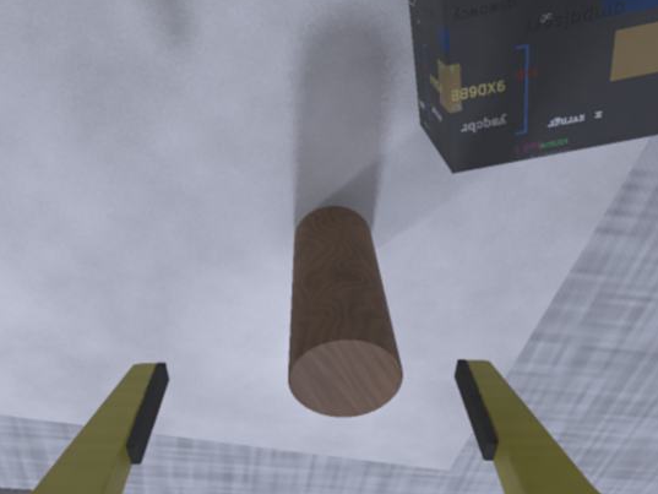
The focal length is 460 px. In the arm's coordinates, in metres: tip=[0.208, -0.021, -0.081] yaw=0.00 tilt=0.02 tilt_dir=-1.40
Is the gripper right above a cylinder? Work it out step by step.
Cylinder: pixel (340, 319)
Spot straight below the gripper: (311, 366)
Offset right in the picture: about 0.008 m
Offset up in the picture: about 0.009 m
Picture right, in the arm's axes = (cos(yaw), sin(yaw)) = (cos(0.00), sin(0.00)) = (1.000, 0.000)
Picture up, in the arm's axes = (-sin(yaw), cos(yaw)) = (0.000, 1.000)
Move = offset right * picture right + offset up * picture up = 0.008 * (1.000, 0.000) + 0.009 * (0.000, 1.000) = (0.008, 0.009) m
Goal = tip + move = (0.208, -0.021) + (0.008, 0.009) = (0.216, -0.012) m
Length of the move = sqrt(0.008^2 + 0.009^2) = 0.012 m
Lined up (within 0.02 m)? 0.012 < 0.02, so yes
